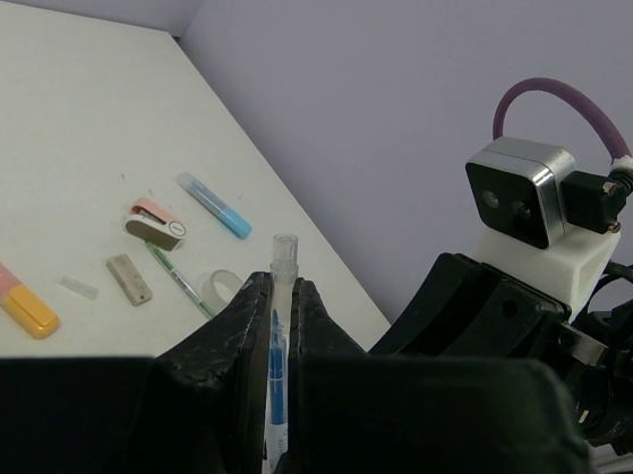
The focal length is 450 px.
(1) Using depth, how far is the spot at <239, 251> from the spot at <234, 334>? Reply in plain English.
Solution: Around 49.6 cm, point to point.
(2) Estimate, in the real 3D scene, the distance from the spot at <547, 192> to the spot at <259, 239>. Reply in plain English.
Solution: About 47.8 cm, straight-line.
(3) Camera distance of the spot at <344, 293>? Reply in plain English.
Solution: I'd estimate 68.7 cm.
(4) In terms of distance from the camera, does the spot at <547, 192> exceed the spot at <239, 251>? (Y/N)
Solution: N
